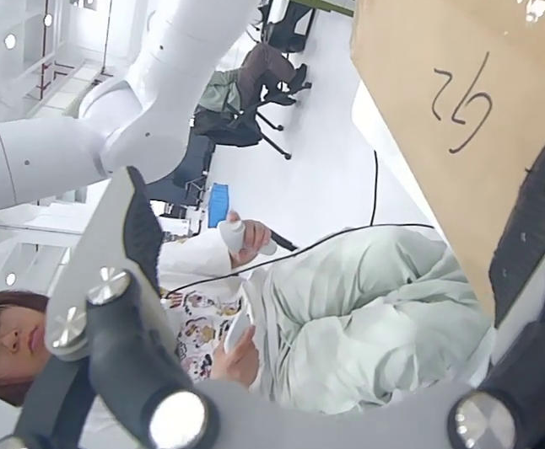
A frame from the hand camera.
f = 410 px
Q1. The point at 312,279 or the point at 267,195, which one's closer? Use a full sentence.
A1. In the comparison between the point at 267,195 and the point at 312,279, the closer to the camera is the point at 312,279.

Q2. Checking: how far is the point at 509,315 from my camera right now? Use a full sentence.
A2. The point at 509,315 lies at roughly 0.078m from the camera.

Q3. Tell me the distance from the camera to the point at 371,114. Use a full sentence.
A3. Looking through the camera, the point at 371,114 is about 0.604m away.

Q4. Which is the far one, the point at 315,125 or the point at 135,216? Use a full sentence.
A4. Comparing the point at 135,216 and the point at 315,125, the more distant object is the point at 315,125.

Q5. Camera distance of the point at 358,99? Use a full sentence.
A5. The distance between the camera and the point at 358,99 comes out to 0.670m.

Q6. Judging from the image, how far is the point at 315,125 from the point at 371,114? Use a full sentence.
A6. The vector from the point at 315,125 to the point at 371,114 has a length of 2.063m.

